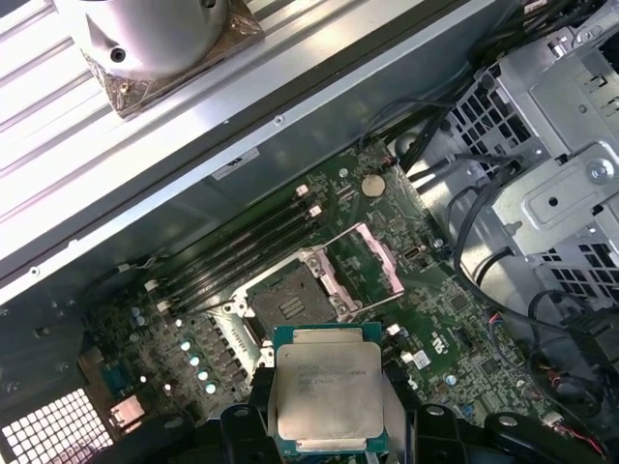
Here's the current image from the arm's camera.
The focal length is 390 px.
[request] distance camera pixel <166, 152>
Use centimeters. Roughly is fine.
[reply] around 36 centimeters
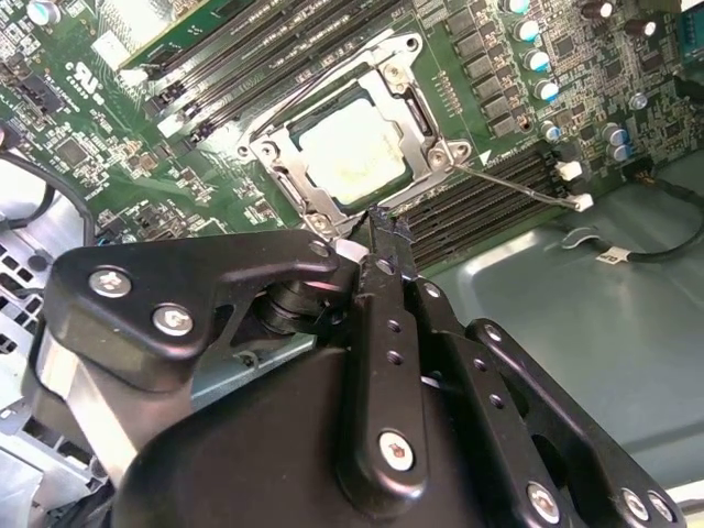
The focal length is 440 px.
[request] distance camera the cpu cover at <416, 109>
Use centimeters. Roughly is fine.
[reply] around 20 centimeters
